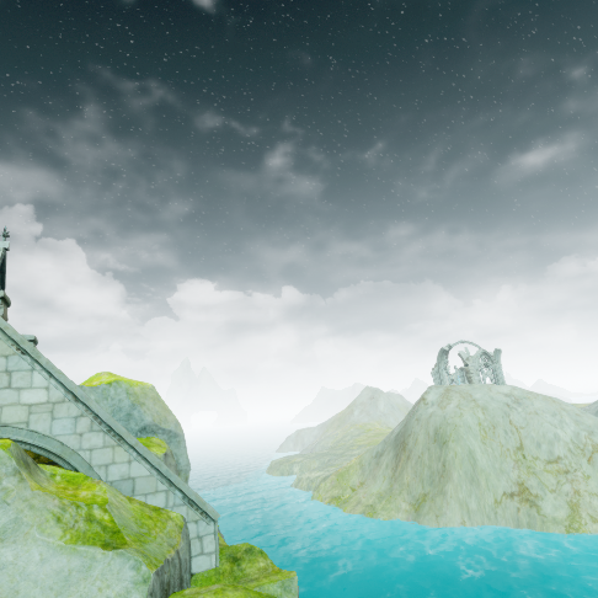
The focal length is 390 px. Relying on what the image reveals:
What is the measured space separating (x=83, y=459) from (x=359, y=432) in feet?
201

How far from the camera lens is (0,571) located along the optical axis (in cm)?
583

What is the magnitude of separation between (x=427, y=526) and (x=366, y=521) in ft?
15.5

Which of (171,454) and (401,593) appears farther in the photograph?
(401,593)

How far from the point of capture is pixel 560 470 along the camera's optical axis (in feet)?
83.0

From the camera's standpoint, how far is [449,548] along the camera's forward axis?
24.2 m

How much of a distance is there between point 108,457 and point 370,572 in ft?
72.9

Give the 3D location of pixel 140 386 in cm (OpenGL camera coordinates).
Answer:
(-574, -320, -1409)

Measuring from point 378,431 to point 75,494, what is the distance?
2447 inches

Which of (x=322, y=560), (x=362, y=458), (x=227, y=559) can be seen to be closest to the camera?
(x=227, y=559)

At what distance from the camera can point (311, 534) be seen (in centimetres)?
3135

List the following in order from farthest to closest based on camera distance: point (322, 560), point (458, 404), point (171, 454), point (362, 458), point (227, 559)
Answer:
point (362, 458), point (458, 404), point (322, 560), point (171, 454), point (227, 559)

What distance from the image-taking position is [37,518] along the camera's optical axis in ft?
21.2

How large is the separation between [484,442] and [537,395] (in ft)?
19.3

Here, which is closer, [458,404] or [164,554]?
[164,554]

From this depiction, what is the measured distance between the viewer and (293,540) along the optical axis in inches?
1267

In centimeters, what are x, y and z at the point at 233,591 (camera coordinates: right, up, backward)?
(-124, -548, -737)

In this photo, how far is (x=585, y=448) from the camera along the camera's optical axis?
25671 mm

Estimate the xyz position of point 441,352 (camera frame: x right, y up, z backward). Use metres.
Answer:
(21.21, -8.12, -59.89)

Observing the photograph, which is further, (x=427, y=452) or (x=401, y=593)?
(x=427, y=452)

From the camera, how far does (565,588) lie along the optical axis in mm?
20477

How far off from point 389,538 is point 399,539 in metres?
0.64

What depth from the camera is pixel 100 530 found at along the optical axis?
6.78 metres
